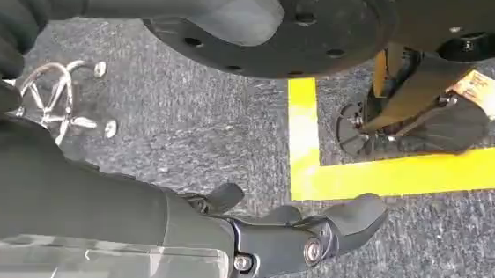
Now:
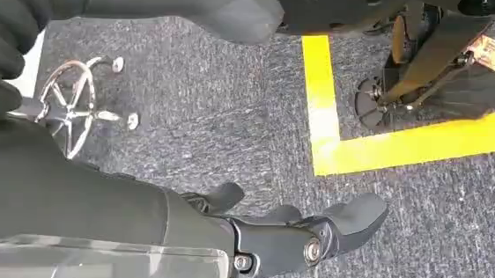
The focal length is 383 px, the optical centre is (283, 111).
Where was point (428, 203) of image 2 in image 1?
[405, 238]
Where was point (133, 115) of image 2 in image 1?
[111, 123]
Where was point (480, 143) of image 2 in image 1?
[461, 180]
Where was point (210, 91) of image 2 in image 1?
[191, 103]
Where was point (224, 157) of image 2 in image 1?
[200, 174]
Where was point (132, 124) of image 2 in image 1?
[110, 132]
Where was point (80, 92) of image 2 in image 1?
[58, 95]
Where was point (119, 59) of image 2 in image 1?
[101, 64]
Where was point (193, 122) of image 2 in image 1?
[172, 135]
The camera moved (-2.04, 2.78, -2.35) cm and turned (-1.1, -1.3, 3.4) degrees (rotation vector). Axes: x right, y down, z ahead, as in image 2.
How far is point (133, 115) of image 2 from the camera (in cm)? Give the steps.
Match in image 1: (111, 123)
Lens distortion: small
Without the rotation = (111, 123) rotated by (1.1, 1.3, -3.4) degrees = (122, 125)
Parallax in x = 122 - 133 = -11 px
Pixels from centre = 122 - 283 = -161 px
Depth = (focal length * move right - pixels from centre * move ahead) / parallax = (383 * (-2.04) - (-161) * (-2.35)) / (-11) = (-781.32 - 378.35) / (-11) = -1159.67 / (-11) = 105.4 cm
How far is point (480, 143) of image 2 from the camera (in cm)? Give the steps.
Match in image 1: (461, 180)
Lens distortion: small
Without the rotation = (461, 180) rotated by (1.1, 1.3, -3.4) degrees = (475, 162)
Parallax in y = 162 - 143 = 19 px
Pixels from centre = 162 - 111 = 51 px
Depth = (focal length * move down - pixels from centre * move ahead) / parallax = (383 * 2.78 - 51 * (-2.35)) / 19 = (1064.74 - (-119.85)) / 19 = 1184.59 / 19 = 62.3 cm
